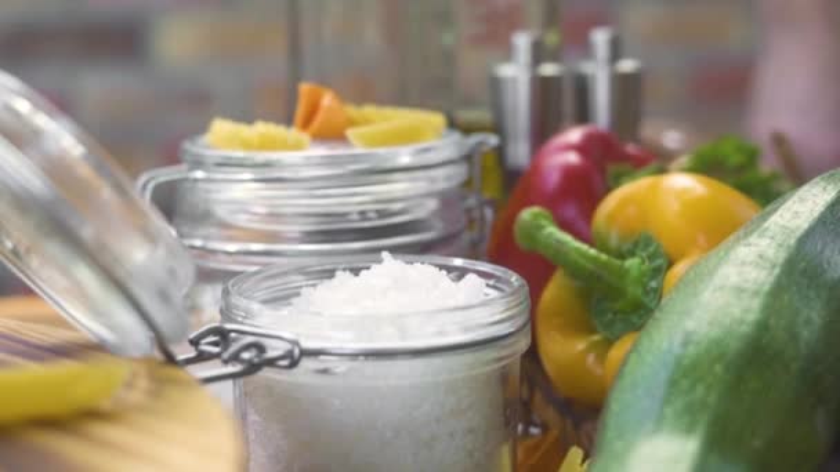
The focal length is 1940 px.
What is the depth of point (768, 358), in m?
0.550
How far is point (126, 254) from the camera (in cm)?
50.8
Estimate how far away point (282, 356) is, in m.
0.547
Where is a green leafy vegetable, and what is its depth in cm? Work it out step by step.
Location: (735, 169)
Endpoints: (692, 152), (792, 188)
Size in pixels = √((792 − 692)² + (188 − 152)²) = 106 px
Real size ≈ 4.3 cm
Distance from the camera = focal length × real size ÷ size in pixels = 1940 × 4.3 ÷ 106 = 78.7 cm
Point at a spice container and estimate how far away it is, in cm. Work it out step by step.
Location: (321, 206)
Endpoints: (147, 198), (478, 192)
Size in pixels = √((478 − 147)² + (198 − 192)²) = 331 px
Real size ≈ 11.9 cm
Distance from the camera = focal length × real size ÷ size in pixels = 1940 × 11.9 ÷ 331 = 69.7 cm
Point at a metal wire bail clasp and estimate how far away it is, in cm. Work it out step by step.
Location: (241, 351)
Endpoints: (178, 358), (301, 351)
Size in pixels = √((301 − 178)² + (358 − 351)²) = 123 px
Real size ≈ 3.5 cm
Distance from the camera = focal length × real size ÷ size in pixels = 1940 × 3.5 ÷ 123 = 55.2 cm
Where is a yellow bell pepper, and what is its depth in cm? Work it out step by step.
Location: (621, 272)
Endpoints: (543, 363), (703, 175)
Size in pixels = √((703 − 543)² + (363 − 175)²) = 247 px
Real size ≈ 8.8 cm
Distance from the camera = focal length × real size ÷ size in pixels = 1940 × 8.8 ÷ 247 = 69.1 cm
